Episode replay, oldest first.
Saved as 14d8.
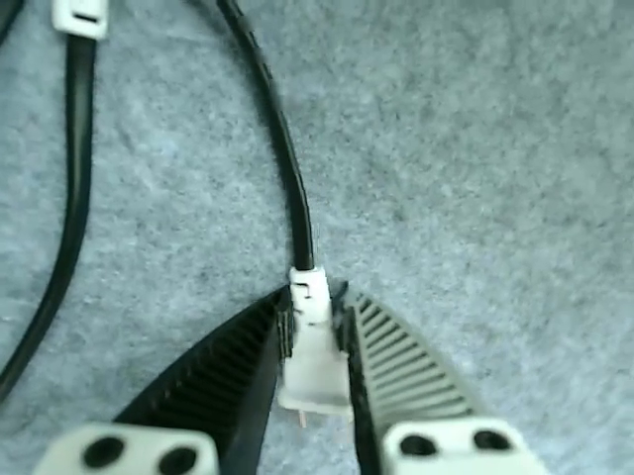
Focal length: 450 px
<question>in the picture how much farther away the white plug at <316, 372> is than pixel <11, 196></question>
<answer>Depth difference is 0.024 m.</answer>
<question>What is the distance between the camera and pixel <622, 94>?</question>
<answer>Somewhere near 0.129 m.</answer>
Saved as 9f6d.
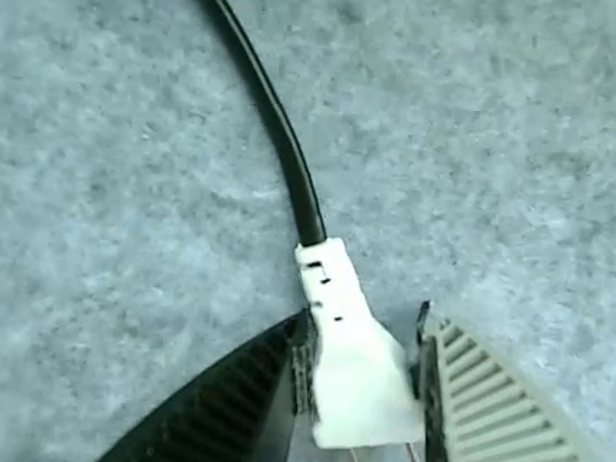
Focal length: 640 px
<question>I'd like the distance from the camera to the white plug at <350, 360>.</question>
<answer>The depth is 0.125 m.</answer>
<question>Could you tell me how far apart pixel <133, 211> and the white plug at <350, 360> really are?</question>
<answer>They're about 0.052 m apart.</answer>
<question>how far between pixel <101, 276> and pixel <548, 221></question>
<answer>roughly 0.093 m</answer>
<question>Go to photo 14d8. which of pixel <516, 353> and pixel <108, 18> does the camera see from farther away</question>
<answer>Pixel <516, 353> is farther.</answer>
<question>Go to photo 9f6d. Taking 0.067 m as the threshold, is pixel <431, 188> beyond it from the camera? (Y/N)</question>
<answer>Y.</answer>
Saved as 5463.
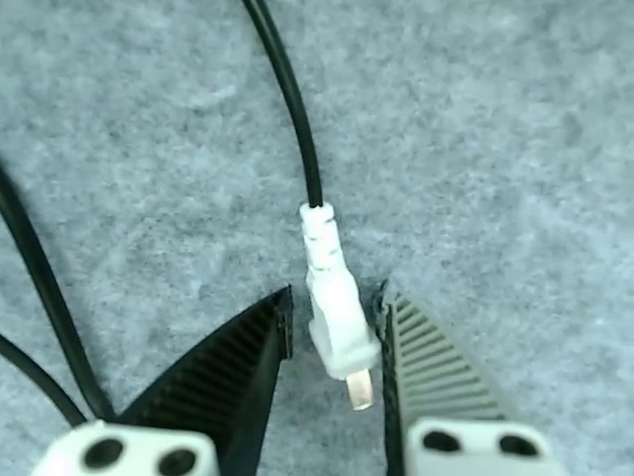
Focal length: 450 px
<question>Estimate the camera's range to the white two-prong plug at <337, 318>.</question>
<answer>0.123 m from the camera.</answer>
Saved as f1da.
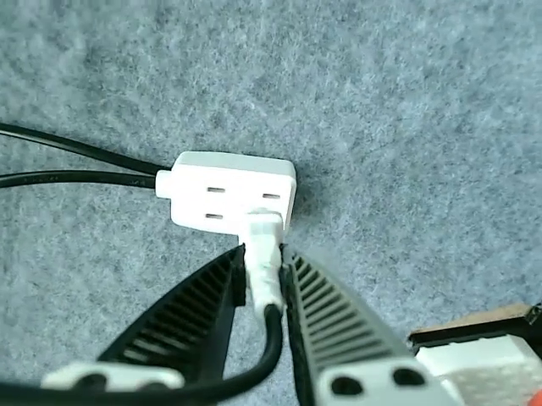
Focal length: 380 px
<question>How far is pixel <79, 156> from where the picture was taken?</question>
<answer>It's 0.179 m away.</answer>
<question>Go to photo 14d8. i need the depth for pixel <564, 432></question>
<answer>Close to 0.171 m.</answer>
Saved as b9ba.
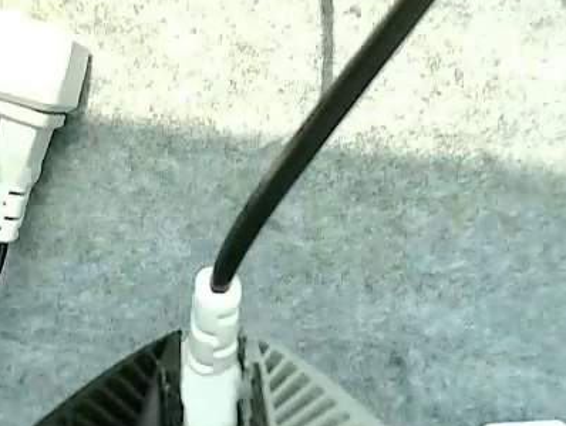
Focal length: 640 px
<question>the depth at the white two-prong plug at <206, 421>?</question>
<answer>That's 0.122 m.</answer>
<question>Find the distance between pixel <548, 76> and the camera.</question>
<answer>Around 0.203 m.</answer>
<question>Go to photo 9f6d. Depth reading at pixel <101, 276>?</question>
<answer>The camera is 0.131 m from pixel <101, 276>.</answer>
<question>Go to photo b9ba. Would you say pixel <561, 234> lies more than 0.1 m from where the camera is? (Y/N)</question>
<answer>Y.</answer>
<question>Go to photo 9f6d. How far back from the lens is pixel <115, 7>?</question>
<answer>0.116 m, roughly.</answer>
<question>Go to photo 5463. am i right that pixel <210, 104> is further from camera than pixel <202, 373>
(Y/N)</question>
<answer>Y.</answer>
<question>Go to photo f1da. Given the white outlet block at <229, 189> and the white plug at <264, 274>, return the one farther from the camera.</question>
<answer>That would be the white outlet block.</answer>
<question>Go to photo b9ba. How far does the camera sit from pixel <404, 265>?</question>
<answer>About 0.205 m.</answer>
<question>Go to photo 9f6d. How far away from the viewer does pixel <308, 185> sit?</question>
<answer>0.126 m or so.</answer>
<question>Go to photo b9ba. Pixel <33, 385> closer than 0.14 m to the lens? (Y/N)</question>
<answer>N.</answer>
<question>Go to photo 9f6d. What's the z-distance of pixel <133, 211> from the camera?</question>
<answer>Depth: 0.128 m.</answer>
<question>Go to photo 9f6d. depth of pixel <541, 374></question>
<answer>It's roughly 0.146 m from the lens.</answer>
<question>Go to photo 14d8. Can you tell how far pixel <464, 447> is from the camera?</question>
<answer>Roughly 0.073 m.</answer>
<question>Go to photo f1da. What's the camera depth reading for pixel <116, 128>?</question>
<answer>Roughly 0.172 m from the viewpoint.</answer>
